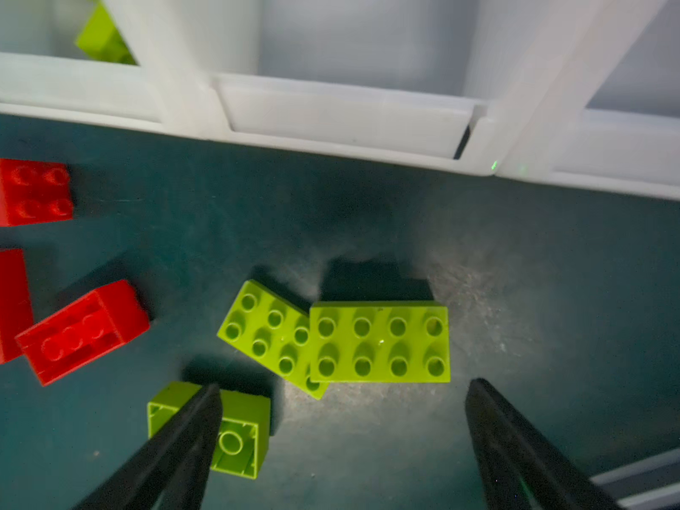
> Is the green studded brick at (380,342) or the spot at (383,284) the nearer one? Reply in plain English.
The green studded brick at (380,342) is closer to the camera.
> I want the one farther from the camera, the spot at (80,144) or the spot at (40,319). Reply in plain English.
The spot at (40,319).
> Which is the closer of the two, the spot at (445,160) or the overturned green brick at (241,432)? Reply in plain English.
I'd say the spot at (445,160).
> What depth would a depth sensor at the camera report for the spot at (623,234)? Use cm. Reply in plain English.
I'd say 13.7 cm.
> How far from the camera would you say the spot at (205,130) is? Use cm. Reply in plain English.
That's 11.5 cm.
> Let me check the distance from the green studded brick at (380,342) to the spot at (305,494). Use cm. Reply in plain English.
About 12.4 cm, straight-line.
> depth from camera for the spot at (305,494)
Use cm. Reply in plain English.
It's 18.8 cm away.
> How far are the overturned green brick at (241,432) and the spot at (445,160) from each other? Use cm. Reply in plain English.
They're about 16.3 cm apart.
